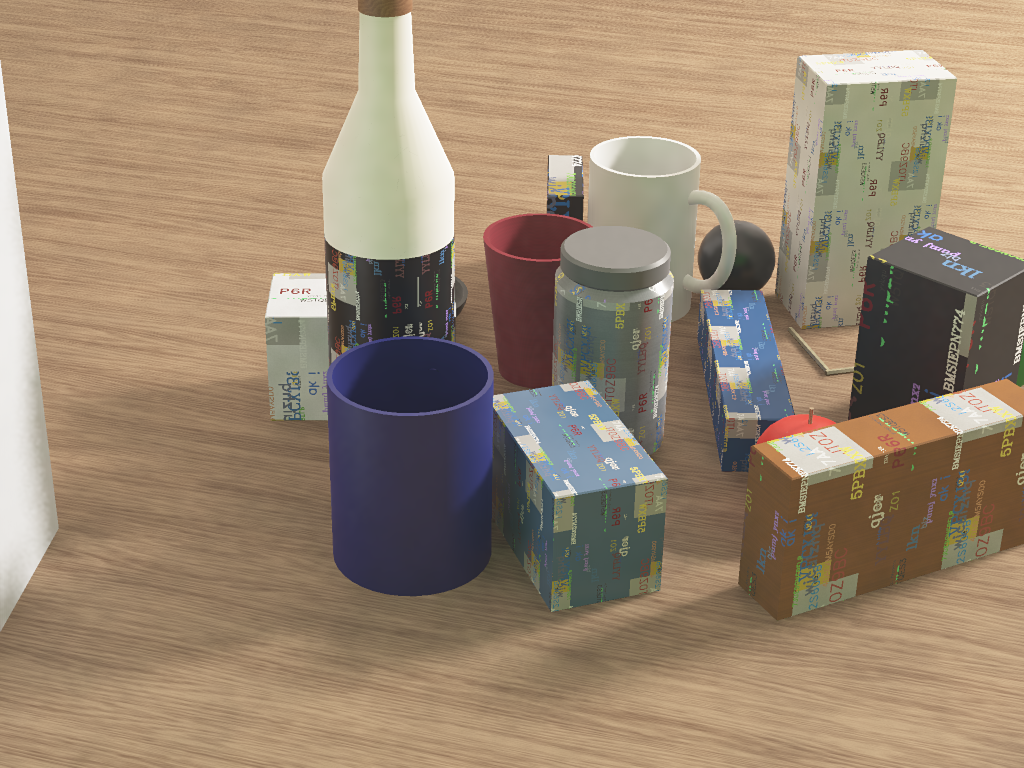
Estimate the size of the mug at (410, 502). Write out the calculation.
Physical size ≈ 14.5 cm
Edge pixels: (410, 336), (410, 595)
Size in the image = 595 - 336 = 259 px
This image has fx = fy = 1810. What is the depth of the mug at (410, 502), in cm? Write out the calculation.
Depth = focal length · physical size / size in the image = 1810 · 14.5 / 259 = 101.3 cm
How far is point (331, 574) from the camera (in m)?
1.014
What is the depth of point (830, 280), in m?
1.273
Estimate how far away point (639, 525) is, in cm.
97.7
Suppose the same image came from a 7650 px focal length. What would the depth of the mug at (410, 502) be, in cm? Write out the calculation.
Depth = focal length · physical size / size in the image = 7650 · 14.5 / 259 = 428.3 cm
